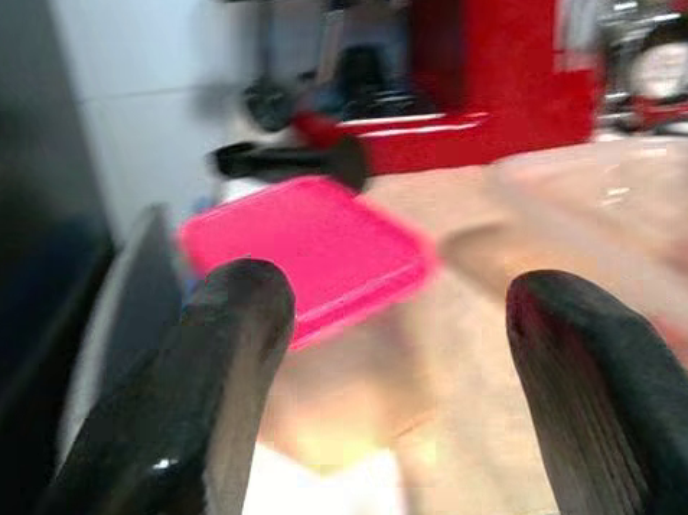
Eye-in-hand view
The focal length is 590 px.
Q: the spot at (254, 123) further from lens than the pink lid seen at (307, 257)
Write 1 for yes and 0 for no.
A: 1
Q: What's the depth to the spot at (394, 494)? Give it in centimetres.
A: That's 18.5 centimetres.
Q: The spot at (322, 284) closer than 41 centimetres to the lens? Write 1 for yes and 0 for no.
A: 1
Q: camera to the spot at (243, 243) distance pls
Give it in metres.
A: Somewhere near 0.203 metres.
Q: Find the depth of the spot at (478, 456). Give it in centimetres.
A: Estimated at 18.5 centimetres.
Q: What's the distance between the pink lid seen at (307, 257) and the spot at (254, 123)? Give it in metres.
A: It comes to 0.337 metres.
